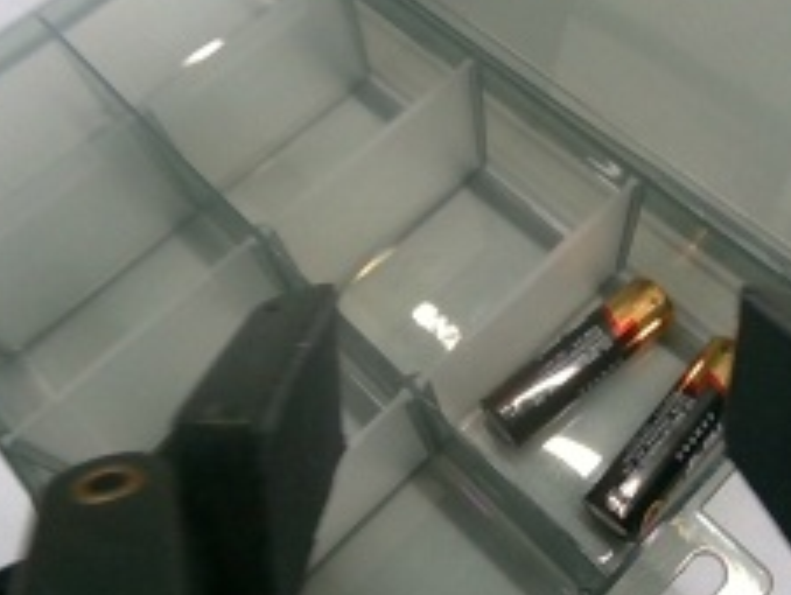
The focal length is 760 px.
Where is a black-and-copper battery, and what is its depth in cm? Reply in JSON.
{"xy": [628, 320], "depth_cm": 17.2}
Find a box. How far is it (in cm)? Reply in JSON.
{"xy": [456, 103], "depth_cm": 18.1}
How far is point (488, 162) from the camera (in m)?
0.21
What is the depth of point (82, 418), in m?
0.15
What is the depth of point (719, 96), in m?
0.21
